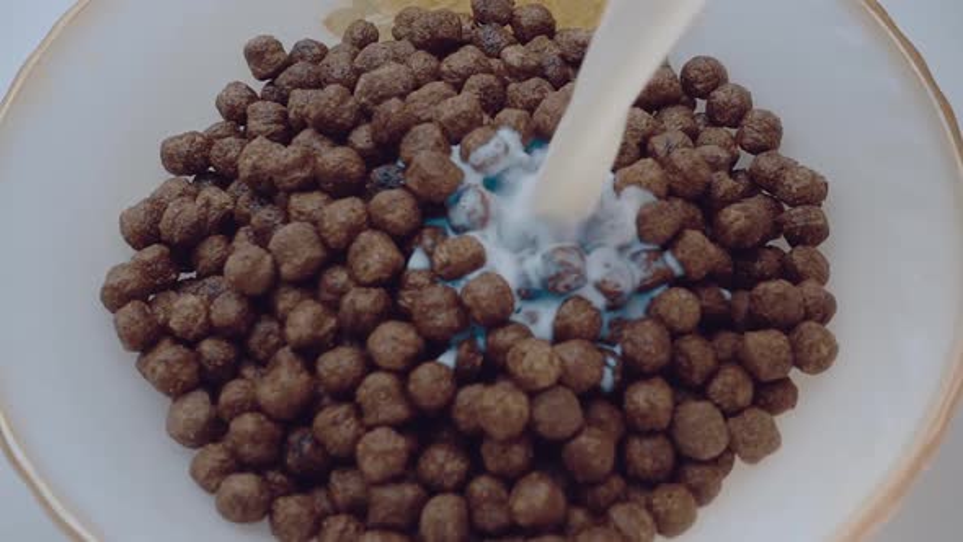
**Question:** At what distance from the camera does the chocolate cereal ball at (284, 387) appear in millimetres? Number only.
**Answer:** 273

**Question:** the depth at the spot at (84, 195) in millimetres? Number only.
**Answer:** 309

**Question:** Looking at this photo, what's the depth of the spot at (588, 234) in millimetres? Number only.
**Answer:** 290

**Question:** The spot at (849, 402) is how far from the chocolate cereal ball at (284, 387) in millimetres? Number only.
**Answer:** 104

